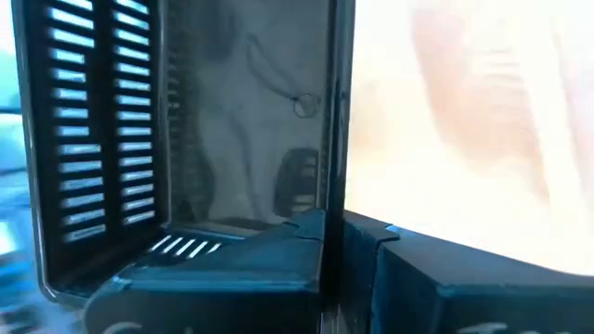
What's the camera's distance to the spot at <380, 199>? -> 212 mm
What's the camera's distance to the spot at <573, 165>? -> 148 mm
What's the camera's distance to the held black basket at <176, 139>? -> 218 mm
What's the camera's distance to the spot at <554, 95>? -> 145 mm
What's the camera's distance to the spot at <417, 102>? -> 182 mm
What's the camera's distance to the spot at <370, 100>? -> 198 mm
